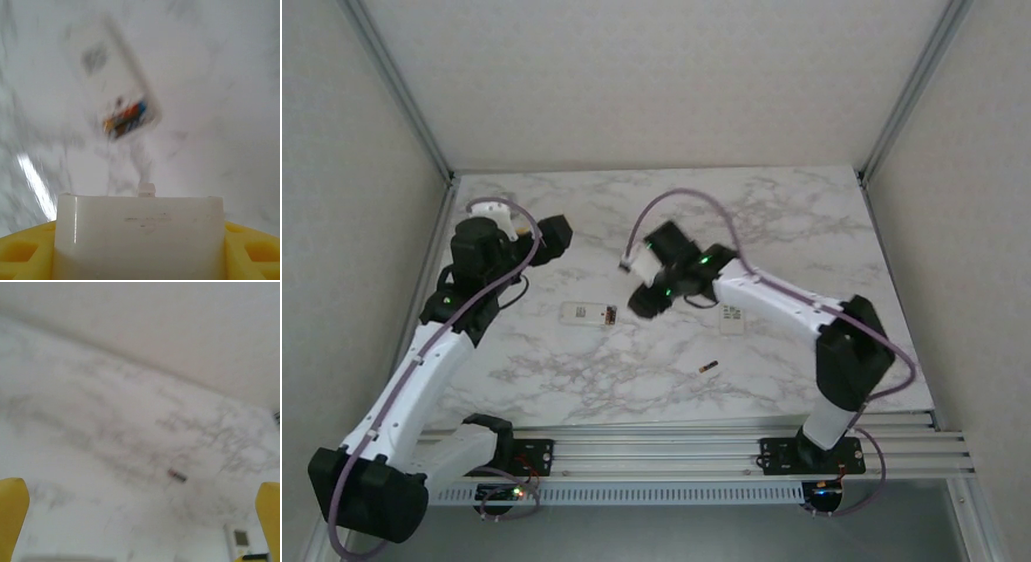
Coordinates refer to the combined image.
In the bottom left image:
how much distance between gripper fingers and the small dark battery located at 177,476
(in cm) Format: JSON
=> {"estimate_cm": 39}
